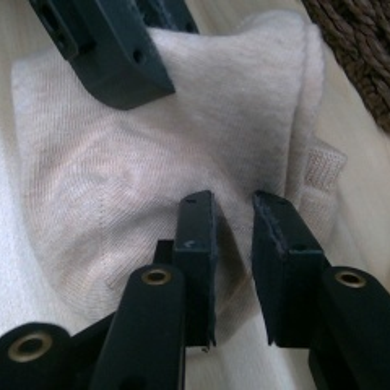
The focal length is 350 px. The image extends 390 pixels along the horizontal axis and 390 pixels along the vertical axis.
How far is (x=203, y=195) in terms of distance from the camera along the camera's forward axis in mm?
94

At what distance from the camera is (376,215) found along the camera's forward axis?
13.1cm

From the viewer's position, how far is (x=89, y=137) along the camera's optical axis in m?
0.092

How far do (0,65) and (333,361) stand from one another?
0.479ft

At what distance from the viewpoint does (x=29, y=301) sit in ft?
0.354

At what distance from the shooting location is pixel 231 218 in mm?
99

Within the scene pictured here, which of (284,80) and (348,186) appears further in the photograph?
(348,186)

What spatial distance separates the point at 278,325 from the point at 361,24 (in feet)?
0.396

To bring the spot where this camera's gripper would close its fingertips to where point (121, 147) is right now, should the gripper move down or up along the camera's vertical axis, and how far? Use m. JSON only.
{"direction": "up", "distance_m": 0.019}

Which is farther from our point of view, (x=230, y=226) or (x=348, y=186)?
(x=348, y=186)

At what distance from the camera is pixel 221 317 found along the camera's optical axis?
97 mm

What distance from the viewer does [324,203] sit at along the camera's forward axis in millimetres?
114

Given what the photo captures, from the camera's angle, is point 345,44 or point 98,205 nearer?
point 98,205

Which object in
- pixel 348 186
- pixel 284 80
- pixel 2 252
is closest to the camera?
pixel 284 80

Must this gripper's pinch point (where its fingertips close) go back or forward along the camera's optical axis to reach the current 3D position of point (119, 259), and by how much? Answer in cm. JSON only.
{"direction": "back", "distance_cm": 2.0}

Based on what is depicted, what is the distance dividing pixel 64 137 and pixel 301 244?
0.064 m

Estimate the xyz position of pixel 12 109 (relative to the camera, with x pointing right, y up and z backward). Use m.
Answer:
(-0.067, 0.031, -0.129)

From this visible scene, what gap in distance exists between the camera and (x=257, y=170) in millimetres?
92

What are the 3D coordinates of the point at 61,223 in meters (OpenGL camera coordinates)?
(-0.034, -0.007, -0.091)

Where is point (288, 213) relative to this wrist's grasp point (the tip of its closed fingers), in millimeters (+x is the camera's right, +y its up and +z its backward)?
(12, 2, 29)

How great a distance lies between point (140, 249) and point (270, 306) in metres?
0.037

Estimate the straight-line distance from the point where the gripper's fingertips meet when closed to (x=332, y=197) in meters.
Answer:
0.038

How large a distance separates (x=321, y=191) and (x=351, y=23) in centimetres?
7.3

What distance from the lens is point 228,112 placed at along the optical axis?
84 mm

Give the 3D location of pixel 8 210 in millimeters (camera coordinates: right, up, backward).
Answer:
(-61, -5, -117)

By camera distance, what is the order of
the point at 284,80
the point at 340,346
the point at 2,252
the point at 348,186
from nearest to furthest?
the point at 340,346
the point at 284,80
the point at 2,252
the point at 348,186
